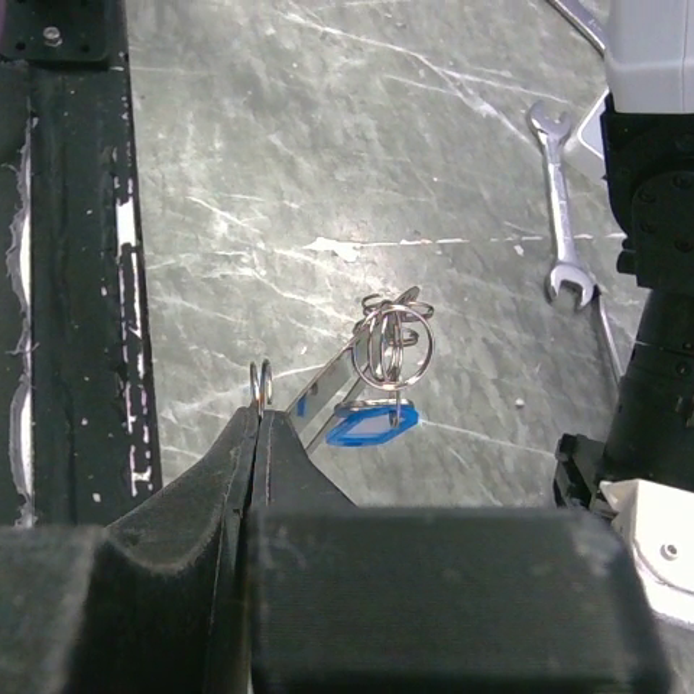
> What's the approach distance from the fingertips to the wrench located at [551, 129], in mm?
Still 354 mm.
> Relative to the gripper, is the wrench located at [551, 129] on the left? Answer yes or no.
No
